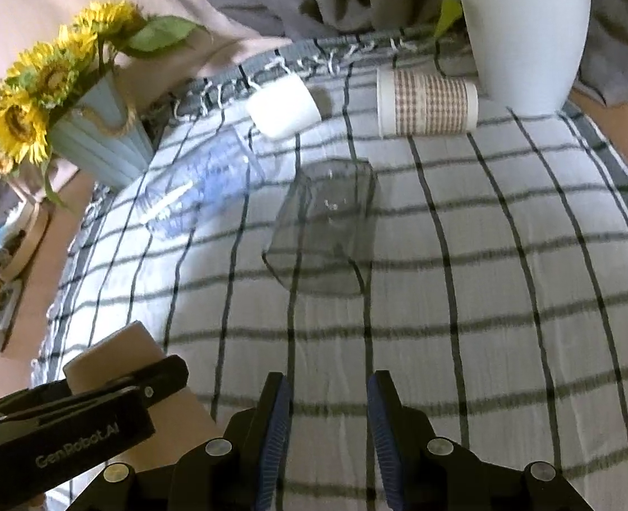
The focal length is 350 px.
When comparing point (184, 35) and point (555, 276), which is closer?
point (555, 276)

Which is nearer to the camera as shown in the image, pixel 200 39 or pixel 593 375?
pixel 593 375

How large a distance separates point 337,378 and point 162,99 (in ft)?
1.737

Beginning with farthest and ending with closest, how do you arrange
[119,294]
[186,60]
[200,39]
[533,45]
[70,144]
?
1. [186,60]
2. [200,39]
3. [70,144]
4. [119,294]
5. [533,45]

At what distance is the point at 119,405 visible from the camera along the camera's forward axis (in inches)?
4.05

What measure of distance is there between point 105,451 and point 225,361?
0.528ft

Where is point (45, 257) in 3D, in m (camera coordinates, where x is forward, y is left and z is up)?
(0.479, 0.477, 0.012)

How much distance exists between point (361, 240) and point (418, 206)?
0.057 m

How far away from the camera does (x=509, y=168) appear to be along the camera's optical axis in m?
0.270

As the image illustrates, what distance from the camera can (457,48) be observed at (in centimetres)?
39.1

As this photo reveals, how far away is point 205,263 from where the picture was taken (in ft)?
1.035

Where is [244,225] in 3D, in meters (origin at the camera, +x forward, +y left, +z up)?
(0.326, 0.066, 0.030)

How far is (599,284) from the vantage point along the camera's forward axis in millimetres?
189

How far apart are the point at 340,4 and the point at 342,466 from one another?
537mm

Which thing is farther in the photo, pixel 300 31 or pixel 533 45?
pixel 300 31

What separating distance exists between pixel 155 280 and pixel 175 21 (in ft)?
1.139

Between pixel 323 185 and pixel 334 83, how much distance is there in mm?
198

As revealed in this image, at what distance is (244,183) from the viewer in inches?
12.91

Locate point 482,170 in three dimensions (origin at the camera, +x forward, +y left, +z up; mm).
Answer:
(278, -150, 80)

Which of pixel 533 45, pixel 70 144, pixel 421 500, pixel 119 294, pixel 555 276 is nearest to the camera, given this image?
pixel 421 500

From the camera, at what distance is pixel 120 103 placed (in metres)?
0.387

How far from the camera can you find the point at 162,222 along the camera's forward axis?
1.046 ft

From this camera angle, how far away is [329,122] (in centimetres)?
37.9
